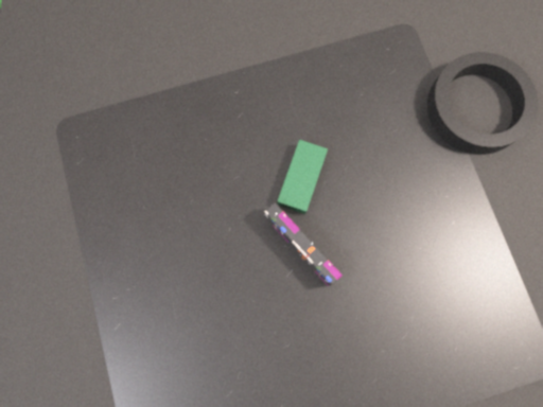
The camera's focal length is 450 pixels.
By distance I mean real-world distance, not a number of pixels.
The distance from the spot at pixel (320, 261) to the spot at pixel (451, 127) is 18.6 cm.
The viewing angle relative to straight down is 12°.
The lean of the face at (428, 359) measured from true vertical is 90°.
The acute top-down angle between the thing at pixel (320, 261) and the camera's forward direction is 42°.
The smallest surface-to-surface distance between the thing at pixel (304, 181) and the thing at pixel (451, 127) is 11.5 cm.
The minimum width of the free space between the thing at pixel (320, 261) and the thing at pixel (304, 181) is 0.5 cm.
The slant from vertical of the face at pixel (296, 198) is 90°.
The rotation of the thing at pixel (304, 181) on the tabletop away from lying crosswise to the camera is 71°.
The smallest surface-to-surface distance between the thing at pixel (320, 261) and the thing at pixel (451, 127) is 17.7 cm.
